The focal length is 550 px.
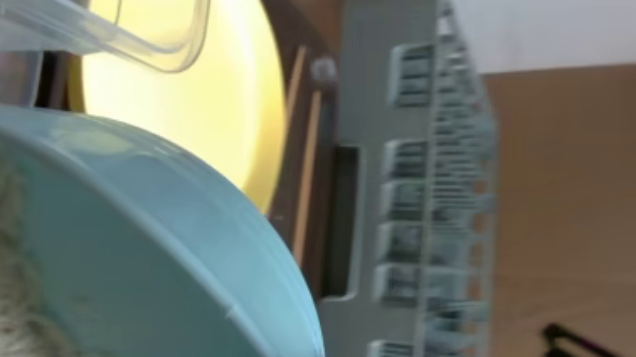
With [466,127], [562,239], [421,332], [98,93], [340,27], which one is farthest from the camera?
[562,239]

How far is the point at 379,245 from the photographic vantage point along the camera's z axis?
50.9cm

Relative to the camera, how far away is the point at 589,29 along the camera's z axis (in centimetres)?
93.0

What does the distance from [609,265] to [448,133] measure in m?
0.50

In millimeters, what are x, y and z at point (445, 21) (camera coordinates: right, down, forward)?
(135, -166, 594)

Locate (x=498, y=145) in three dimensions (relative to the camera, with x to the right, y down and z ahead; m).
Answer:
(0.365, -0.065, 1.111)

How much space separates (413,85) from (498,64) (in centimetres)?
62.5

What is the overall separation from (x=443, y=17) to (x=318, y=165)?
21.5cm

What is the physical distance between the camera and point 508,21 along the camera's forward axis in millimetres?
916

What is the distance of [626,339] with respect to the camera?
947 millimetres

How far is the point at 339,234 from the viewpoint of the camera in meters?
0.53

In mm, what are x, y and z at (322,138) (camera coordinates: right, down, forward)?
(4, -36, 512)

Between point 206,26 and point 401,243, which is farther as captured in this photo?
point 401,243

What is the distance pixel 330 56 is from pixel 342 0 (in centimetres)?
7.7

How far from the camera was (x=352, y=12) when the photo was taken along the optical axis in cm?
57.2

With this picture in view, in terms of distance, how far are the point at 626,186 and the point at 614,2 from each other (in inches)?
13.28

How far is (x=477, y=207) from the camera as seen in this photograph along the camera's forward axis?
0.92 meters

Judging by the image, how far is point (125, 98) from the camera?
284mm

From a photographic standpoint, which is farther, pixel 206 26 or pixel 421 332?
pixel 421 332

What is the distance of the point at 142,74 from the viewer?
0.30 metres

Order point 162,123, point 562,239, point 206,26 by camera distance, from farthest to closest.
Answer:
point 562,239
point 162,123
point 206,26

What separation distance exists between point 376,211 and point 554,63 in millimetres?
721

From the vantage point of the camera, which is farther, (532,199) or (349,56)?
(532,199)
